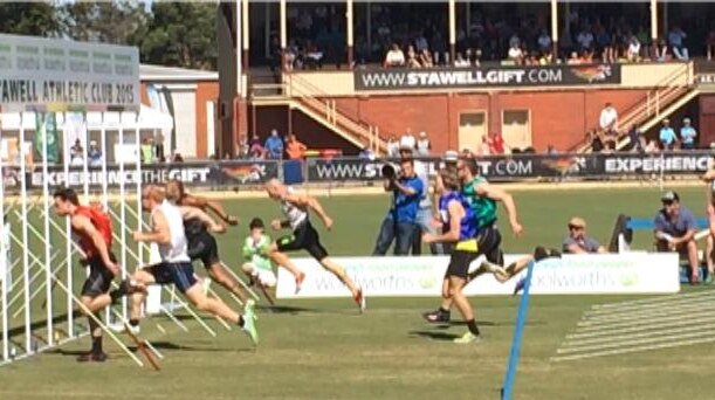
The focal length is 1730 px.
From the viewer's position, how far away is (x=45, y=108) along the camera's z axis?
16.7m

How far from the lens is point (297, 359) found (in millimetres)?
15953

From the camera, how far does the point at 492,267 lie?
691 inches

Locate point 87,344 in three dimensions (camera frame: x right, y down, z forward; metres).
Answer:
(-2.76, 1.47, 17.69)

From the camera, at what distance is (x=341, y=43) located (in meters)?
59.1

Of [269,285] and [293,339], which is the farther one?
[269,285]

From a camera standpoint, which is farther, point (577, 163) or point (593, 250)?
point (577, 163)

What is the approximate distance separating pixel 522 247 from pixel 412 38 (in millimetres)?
31249

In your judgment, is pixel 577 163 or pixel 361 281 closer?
pixel 361 281

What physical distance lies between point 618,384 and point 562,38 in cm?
4632

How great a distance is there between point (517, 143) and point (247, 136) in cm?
881

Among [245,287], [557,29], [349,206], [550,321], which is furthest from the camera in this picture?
[557,29]

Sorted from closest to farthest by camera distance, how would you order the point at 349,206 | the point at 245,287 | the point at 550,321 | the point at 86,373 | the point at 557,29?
the point at 86,373 → the point at 550,321 → the point at 245,287 → the point at 349,206 → the point at 557,29

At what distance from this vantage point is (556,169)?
47.3m

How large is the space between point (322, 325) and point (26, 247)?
139 inches

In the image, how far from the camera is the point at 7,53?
15.8 m

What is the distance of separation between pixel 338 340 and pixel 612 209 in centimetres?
2033

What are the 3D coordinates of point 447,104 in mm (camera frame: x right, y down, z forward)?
(2907, -3077, 55938)

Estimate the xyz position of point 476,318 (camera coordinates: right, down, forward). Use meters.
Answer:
(1.33, 1.32, 19.27)

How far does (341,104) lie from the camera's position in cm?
5616

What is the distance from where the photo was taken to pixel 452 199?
17797 millimetres

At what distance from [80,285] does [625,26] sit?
128 ft

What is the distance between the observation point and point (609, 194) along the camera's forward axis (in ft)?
141
